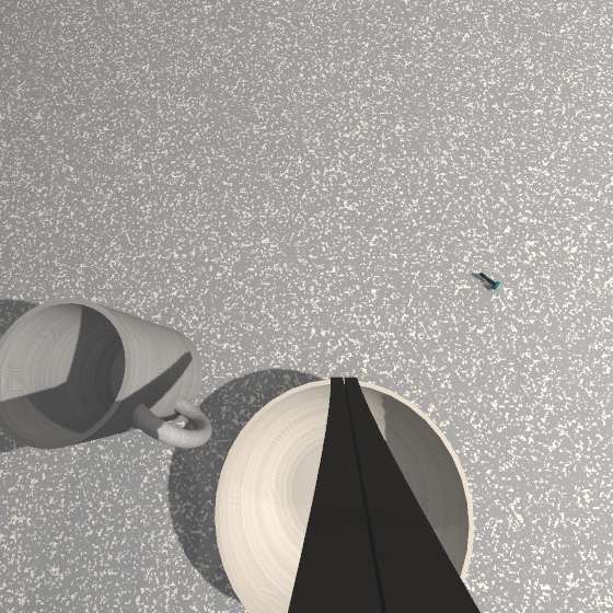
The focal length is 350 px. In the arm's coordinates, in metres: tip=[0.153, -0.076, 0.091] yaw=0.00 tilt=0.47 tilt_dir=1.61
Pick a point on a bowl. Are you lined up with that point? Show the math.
Bowl: at (286, 482)
Going straight down, the gripper lands at: (338, 381)
Offset right in the picture ≈ -0.037 m
Offset up in the picture ≈ -0.070 m
Picture right, in the arm's axes = (cos(yaw), sin(yaw)) = (cos(0.00), sin(0.00)) = (1.000, 0.000)
Picture up, in the arm's axes = (-sin(yaw), cos(yaw)) = (0.000, 1.000)
Move = offset right × picture right + offset up × picture up = -0.037 × (1.000, 0.000) + (-0.070) × (0.000, 1.000) = (-0.037, -0.070) m
Goal = tip + move = (0.153, -0.076) + (-0.037, -0.070) = (0.116, -0.146) m
Distance to move = √((-0.037)² + (-0.070)²) = 0.079 m
Lined up (within 0.02 m)? 0.079 ≥ 0.02, so no
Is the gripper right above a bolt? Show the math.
Bolt: at (489, 280)
Going straight down, the gripper lands at: (338, 381)
Offset right in the picture ≈ 0.119 m
Offset up in the picture ≈ 0.078 m
Picture right, in the arm's axes = (cos(yaw), sin(yaw)) = (cos(0.00), sin(0.00)) = (1.000, 0.000)
Picture up, in the arm's axes = (-sin(yaw), cos(yaw)) = (0.000, 1.000)
Move = offset right × picture right + offset up × picture up = 0.119 × (1.000, 0.000) + 0.078 × (0.000, 1.000) = (0.119, 0.078) m
Goal = tip + move = (0.153, -0.076) + (0.119, 0.078) = (0.272, 0.002) m
Distance to move = √(0.119² + 0.078²) = 0.142 m
Lined up (within 0.02 m)? 0.142 ≥ 0.02, so no
